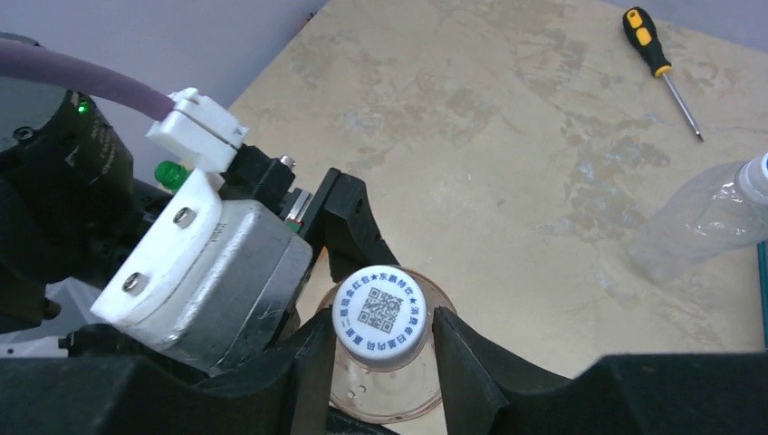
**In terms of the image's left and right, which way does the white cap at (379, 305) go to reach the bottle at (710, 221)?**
right

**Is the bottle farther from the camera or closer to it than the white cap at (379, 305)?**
farther

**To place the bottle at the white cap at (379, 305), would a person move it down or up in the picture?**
down

